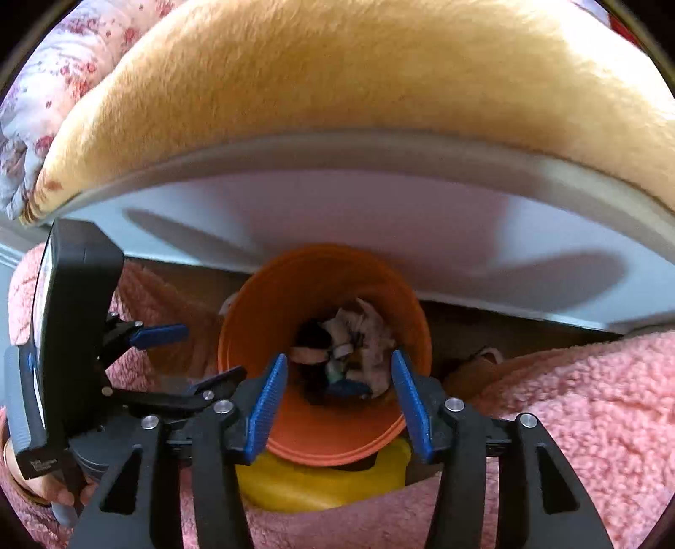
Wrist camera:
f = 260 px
Which of the two, pixel (x=275, y=473) or pixel (x=330, y=401), is further from the camera?
Answer: Pixel (x=330, y=401).
Could you estimate how far pixel (x=392, y=332) is from the camera? Roughly is fine.
Answer: 44 cm.
Which is closer to the camera if you compare pixel (x=487, y=346) and pixel (x=334, y=431)?
Answer: Pixel (x=334, y=431).
Compared to pixel (x=260, y=275), how much farther from the lens is pixel (x=432, y=306)? Roughly is fine.
Answer: 19 cm.
